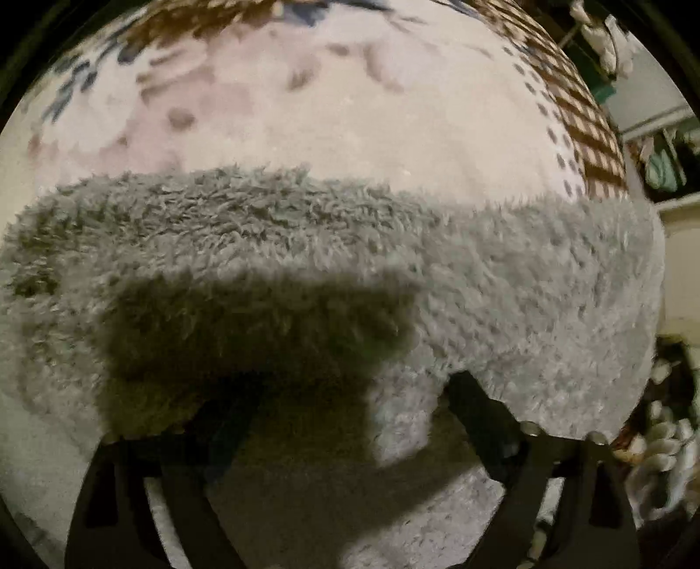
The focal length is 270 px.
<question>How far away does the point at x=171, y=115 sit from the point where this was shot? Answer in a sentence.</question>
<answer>From where the picture was taken, the point at x=171, y=115 is about 82 millimeters away.</answer>
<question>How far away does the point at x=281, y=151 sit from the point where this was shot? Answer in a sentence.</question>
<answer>From where the picture was taken, the point at x=281, y=151 is about 92 millimeters away.</answer>
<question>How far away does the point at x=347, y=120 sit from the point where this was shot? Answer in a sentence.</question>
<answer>From where the picture was taken, the point at x=347, y=120 is about 96 millimeters away.</answer>
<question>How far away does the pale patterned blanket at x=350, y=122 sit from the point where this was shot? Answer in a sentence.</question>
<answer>From where the picture was taken, the pale patterned blanket at x=350, y=122 is about 97 millimeters away.</answer>
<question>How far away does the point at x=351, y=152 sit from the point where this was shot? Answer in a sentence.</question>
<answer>From where the picture was taken, the point at x=351, y=152 is about 98 millimeters away.</answer>
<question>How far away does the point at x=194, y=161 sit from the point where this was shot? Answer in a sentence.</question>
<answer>From where the picture was taken, the point at x=194, y=161 is about 86 millimeters away.</answer>
